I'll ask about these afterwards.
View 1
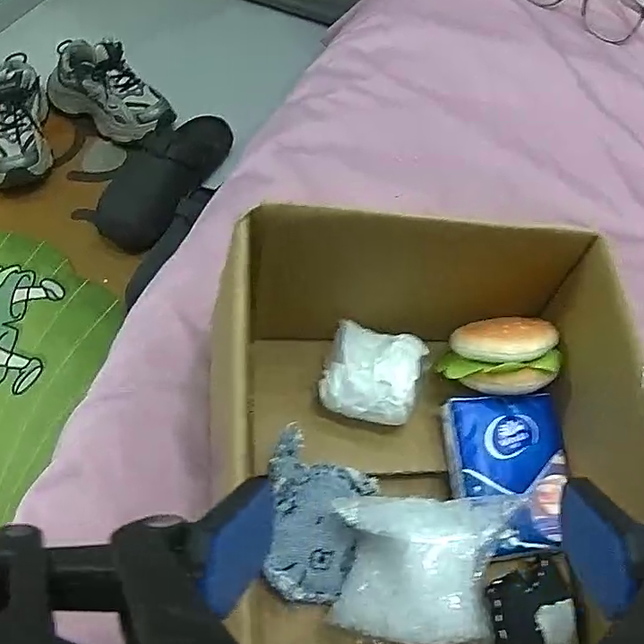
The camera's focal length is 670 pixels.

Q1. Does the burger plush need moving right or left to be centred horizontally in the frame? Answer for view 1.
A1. left

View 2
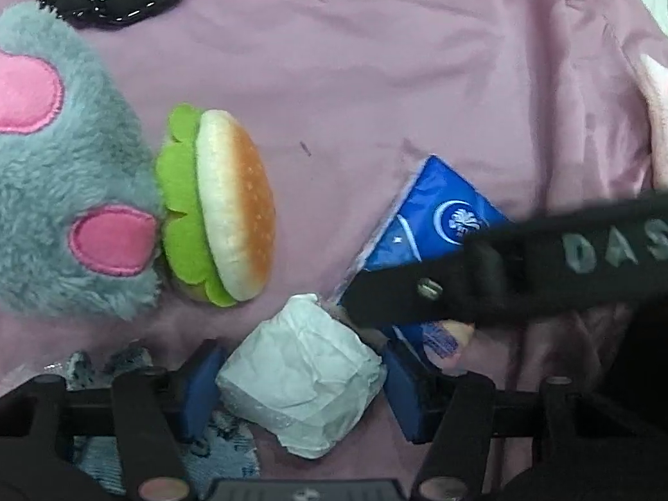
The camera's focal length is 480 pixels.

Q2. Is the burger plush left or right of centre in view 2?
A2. left

